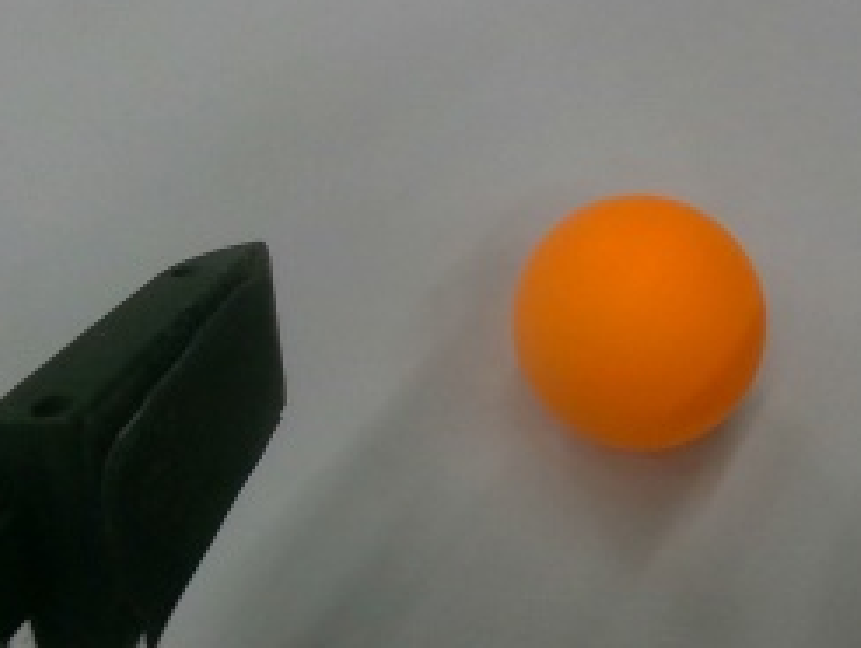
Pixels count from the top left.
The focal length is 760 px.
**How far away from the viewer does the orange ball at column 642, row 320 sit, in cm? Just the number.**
10.5

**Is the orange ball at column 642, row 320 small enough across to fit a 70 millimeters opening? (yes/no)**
Yes.

